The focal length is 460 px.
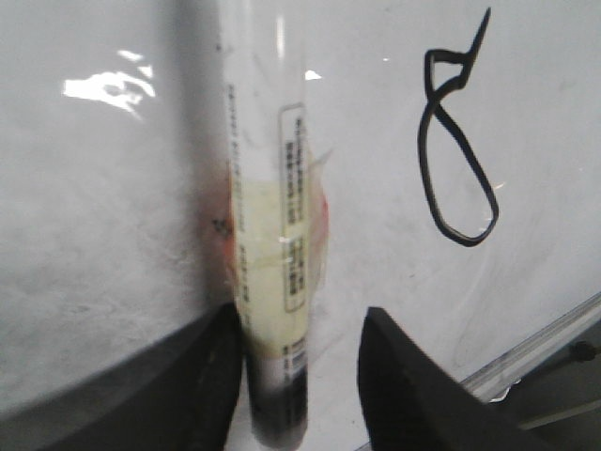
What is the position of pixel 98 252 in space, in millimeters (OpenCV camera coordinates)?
(-43, 10, 99)

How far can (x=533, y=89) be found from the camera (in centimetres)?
17.5

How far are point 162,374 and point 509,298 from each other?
185mm

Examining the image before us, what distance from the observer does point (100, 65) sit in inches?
3.48

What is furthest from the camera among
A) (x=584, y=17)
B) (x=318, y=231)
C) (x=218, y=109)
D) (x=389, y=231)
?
(x=584, y=17)

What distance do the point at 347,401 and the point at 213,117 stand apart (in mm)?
117

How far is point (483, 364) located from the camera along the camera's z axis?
0.737 feet

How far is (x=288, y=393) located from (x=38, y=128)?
0.077 m

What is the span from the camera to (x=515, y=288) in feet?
0.719

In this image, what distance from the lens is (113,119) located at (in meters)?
0.093

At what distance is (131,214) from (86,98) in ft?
0.084

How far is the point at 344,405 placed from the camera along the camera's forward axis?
0.551 feet

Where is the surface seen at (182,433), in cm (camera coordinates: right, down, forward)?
(-2.1, 4.0, 8.3)

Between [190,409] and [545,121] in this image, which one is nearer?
[190,409]

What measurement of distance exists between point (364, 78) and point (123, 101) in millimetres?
64

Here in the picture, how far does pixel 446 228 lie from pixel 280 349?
0.304ft

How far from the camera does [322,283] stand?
0.142m

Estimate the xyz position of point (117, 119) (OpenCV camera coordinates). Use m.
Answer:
(-0.037, -0.017, 0.093)

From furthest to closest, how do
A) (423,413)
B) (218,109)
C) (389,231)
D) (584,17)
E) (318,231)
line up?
(584,17) → (389,231) → (318,231) → (218,109) → (423,413)

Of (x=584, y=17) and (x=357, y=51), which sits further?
(x=584, y=17)

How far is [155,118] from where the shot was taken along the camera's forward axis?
97 millimetres

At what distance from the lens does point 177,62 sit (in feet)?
0.316

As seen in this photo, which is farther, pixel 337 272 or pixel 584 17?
pixel 584 17
